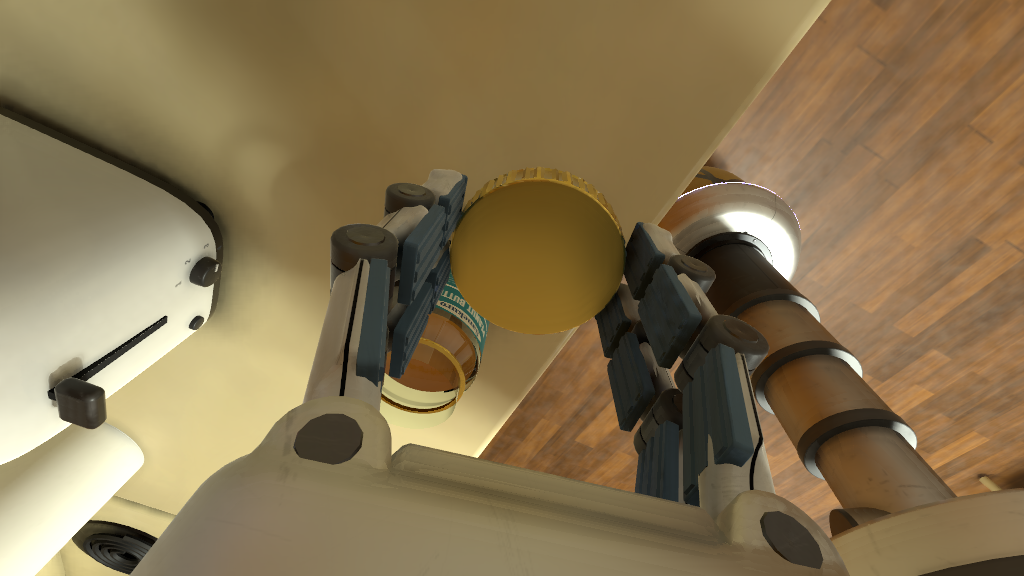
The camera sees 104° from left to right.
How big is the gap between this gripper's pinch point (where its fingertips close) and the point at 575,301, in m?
0.024

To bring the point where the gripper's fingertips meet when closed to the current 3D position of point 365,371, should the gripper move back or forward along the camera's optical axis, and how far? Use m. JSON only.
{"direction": "back", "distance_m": 0.084}

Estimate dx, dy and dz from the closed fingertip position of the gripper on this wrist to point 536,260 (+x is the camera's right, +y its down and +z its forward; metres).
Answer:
(0.001, -0.005, 0.004)

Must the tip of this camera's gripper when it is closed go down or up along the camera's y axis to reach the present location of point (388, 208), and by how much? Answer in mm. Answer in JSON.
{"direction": "up", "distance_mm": 18}

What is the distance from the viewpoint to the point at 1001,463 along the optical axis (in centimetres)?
165.7

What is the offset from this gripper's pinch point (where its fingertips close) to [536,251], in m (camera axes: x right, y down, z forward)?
(0.000, -0.008, 0.002)

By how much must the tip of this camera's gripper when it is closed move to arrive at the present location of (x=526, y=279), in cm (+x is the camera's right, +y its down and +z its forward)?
(-0.3, 0.2, 0.9)

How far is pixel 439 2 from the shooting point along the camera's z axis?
0.800ft

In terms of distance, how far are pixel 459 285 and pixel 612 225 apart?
6.4 cm

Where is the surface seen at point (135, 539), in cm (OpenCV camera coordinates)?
(-59.5, 39.7, 63.2)

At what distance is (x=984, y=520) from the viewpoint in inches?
10.90

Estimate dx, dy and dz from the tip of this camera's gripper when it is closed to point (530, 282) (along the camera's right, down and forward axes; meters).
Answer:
(-0.001, 0.003, 0.010)

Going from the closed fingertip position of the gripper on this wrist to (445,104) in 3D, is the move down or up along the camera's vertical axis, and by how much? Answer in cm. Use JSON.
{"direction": "up", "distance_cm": 12.0}

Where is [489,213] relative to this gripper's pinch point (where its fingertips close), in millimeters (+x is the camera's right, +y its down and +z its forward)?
(-17, -22, -4)

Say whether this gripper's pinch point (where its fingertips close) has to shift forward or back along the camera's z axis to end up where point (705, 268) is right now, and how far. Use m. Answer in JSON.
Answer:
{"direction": "back", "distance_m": 0.022}

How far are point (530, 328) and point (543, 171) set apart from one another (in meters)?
0.065

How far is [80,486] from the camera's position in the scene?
1.482 feet

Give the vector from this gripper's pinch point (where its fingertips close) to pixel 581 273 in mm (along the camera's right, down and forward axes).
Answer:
(18, 0, 6)

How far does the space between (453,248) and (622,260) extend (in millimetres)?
64

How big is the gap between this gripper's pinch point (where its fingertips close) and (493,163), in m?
0.168
